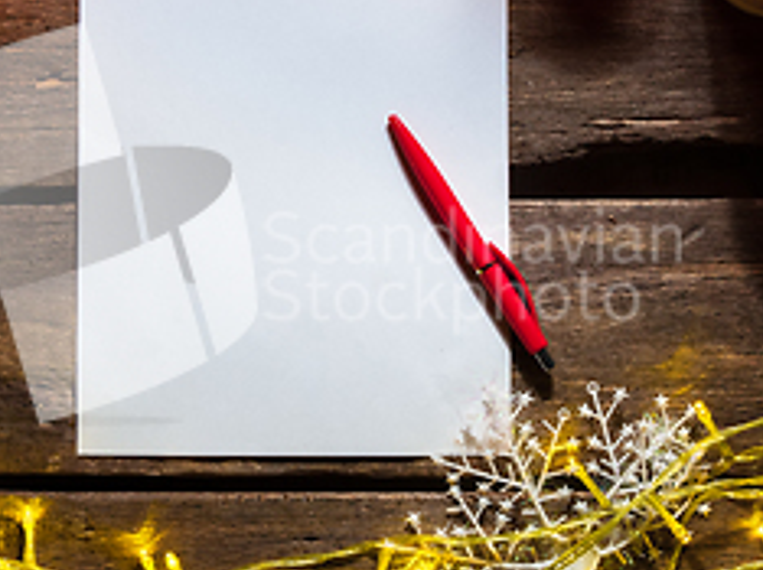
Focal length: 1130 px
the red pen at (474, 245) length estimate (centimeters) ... 14
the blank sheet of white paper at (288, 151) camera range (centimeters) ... 55
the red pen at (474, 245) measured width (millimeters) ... 13
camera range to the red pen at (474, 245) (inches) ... 21
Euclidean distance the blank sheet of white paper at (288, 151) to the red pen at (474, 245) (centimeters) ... 10
